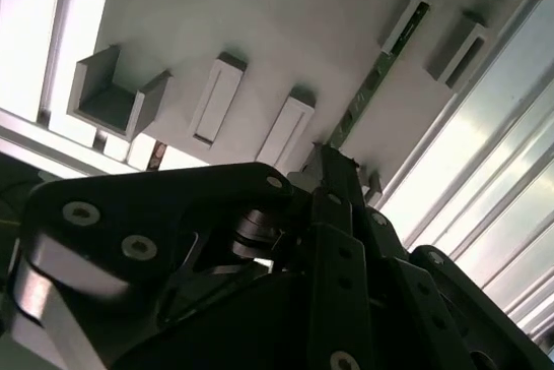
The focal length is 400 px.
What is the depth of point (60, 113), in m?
0.274
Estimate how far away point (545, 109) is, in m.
0.256
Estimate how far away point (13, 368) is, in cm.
135.5
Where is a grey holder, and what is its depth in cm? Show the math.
Location: (120, 112)
Edge pixels: (75, 72), (158, 110)
Span in pixels = √((158 − 75)² + (110 − 72)²) = 91 px
Actual span ≈ 5.0 cm
Distance = focal length × actual span / span in pixels = 400 × 5.0 / 91 = 22.0 cm
